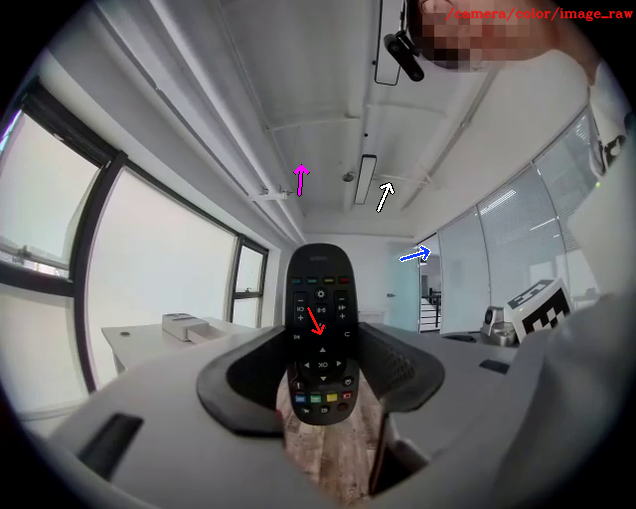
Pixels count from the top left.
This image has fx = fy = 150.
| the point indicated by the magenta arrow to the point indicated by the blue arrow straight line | 3.48 m |
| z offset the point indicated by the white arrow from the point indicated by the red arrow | 2.86 m |
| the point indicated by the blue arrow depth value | 3.23 m |
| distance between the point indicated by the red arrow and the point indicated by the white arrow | 3.61 m |
